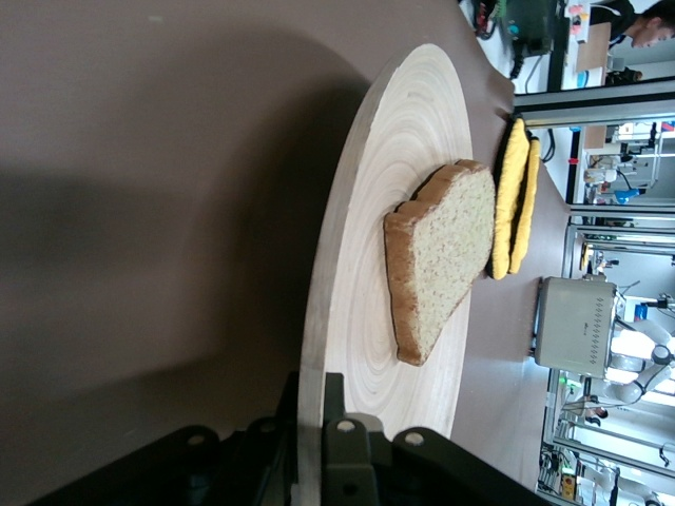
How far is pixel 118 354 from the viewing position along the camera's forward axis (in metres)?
0.145

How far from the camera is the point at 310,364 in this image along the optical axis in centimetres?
12.4

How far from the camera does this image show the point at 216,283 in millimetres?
179

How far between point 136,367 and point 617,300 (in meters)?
1.177

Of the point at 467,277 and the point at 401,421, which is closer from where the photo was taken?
the point at 401,421

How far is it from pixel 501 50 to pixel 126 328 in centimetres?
58.3

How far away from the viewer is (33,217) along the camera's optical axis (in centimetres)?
11.9

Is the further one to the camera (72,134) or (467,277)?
(467,277)

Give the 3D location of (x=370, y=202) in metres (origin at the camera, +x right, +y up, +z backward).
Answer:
(0.015, 0.028, -0.212)

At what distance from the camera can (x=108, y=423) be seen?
14.4 centimetres

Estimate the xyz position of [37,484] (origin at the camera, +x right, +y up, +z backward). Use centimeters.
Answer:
(-9.5, -7.1, -12.7)

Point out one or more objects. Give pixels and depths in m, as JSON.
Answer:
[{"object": "bread", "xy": [443, 254], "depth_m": 0.271}]

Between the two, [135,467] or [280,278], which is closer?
[135,467]

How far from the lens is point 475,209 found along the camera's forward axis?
1.000 ft

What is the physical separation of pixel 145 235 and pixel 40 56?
0.201 feet

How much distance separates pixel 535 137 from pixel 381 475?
694 mm

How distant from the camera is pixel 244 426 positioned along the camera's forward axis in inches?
7.91

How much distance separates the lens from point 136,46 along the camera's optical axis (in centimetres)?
14.0
